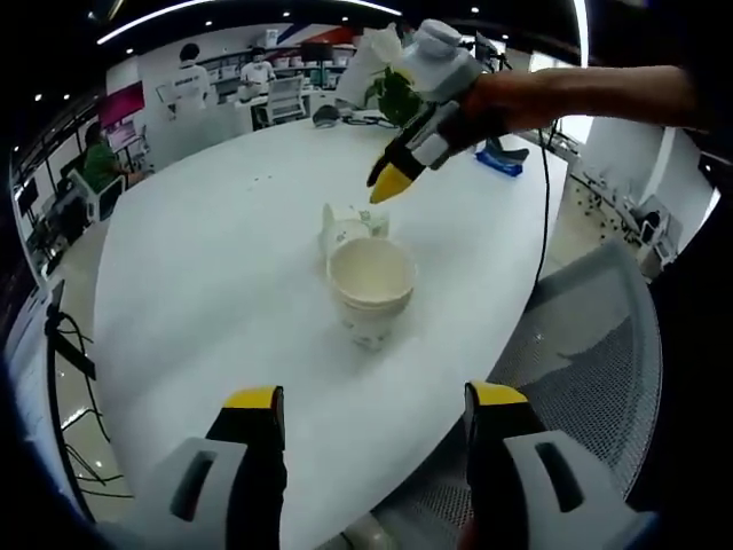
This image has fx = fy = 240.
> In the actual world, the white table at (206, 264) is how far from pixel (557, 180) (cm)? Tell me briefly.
Around 124.6 cm.
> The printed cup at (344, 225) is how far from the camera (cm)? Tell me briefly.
I'd estimate 29.4 cm.
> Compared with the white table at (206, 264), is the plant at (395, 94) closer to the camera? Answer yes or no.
no
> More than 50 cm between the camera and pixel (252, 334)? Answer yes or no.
no
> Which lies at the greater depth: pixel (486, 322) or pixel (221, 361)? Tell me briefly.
Pixel (486, 322) is deeper.
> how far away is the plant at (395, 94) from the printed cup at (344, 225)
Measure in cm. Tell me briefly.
Roughly 65.3 cm in a straight line.
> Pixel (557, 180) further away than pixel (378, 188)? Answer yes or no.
yes
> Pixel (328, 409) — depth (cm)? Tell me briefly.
The depth is 21.0 cm.
